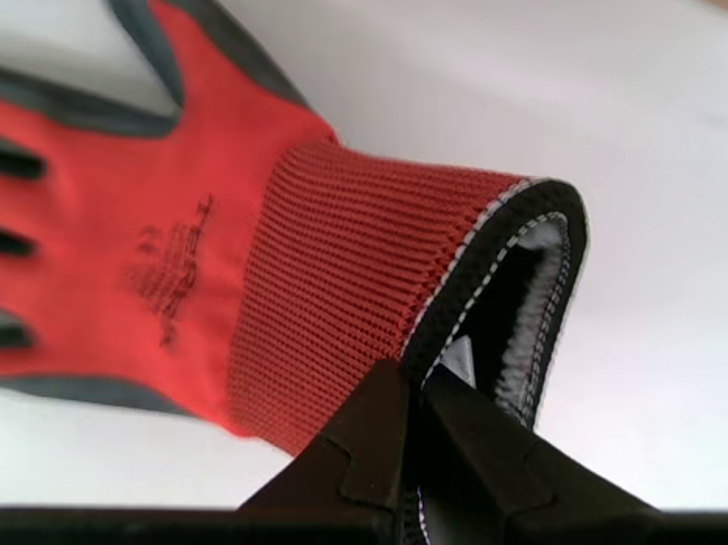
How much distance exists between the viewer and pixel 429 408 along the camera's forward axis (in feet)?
0.282

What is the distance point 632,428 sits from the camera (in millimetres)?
205

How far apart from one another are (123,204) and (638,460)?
189 mm

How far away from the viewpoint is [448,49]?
0.197 m

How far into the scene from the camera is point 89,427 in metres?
0.208

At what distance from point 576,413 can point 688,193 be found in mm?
82

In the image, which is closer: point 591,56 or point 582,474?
point 582,474

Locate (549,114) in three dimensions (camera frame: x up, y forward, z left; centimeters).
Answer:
(5.2, 19.8, -6.1)

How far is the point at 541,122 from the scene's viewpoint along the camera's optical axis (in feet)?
0.653

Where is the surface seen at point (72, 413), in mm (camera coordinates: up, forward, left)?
(-49, 208, 102)

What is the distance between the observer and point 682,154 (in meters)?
0.199

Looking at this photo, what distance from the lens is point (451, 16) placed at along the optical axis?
0.644 feet

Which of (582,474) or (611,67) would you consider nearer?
(582,474)

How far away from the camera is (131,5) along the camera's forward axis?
0.588 feet

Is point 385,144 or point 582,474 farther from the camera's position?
point 385,144

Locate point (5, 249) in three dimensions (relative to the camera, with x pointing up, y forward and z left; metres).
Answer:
(0.007, 0.193, 0.116)

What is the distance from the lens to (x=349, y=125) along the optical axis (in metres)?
0.201

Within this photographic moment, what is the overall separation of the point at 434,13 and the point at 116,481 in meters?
0.193

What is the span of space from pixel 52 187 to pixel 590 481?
179 millimetres

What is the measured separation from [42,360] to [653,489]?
0.209m

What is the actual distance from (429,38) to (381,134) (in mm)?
35
